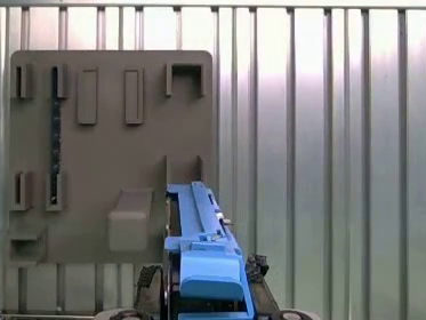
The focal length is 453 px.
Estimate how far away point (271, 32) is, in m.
0.475
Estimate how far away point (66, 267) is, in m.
0.465
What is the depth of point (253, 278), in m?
0.143
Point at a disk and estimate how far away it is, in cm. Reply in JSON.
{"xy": [202, 258], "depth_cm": 13.4}
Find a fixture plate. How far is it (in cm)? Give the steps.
Location: (112, 147)
Edges: (9, 158), (217, 158)
Size in the image = 217 - 9 = 208 px
True size ≈ 21.3 cm
Distance = focal length * true size / size in the image = 453 * 21.3 / 208 = 46.4 cm
